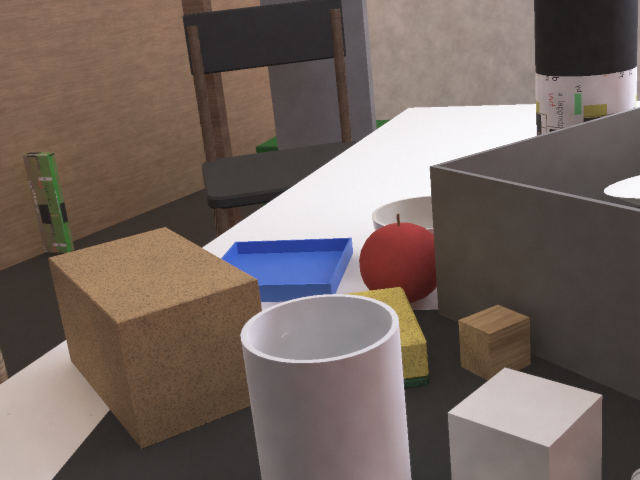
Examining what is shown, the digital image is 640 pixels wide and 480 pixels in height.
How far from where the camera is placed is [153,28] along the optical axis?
11.387 feet

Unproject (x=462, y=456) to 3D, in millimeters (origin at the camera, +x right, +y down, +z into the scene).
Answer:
(71, 108, 410)

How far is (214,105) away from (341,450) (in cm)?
216.4

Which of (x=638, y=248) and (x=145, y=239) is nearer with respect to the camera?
(x=638, y=248)

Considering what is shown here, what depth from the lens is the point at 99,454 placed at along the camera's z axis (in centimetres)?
50.6

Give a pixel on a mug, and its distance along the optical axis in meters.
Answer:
[327, 396], 0.371 meters

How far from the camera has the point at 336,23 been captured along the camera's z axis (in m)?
2.187

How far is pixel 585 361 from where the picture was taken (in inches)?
20.87

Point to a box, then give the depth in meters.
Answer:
(157, 330), 0.493 meters

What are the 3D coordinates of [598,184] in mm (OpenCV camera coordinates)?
(243, -48, 717)

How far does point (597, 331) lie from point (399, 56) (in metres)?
3.434

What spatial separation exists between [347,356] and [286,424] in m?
0.045

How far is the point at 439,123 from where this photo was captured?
4.419 ft

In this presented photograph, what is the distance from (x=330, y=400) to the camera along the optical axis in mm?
371

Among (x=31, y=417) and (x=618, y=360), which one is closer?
(x=618, y=360)

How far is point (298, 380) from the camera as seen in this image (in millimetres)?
370

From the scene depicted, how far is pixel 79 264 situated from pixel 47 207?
262.2 cm

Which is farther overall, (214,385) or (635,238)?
(214,385)

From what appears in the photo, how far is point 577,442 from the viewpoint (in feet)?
1.295
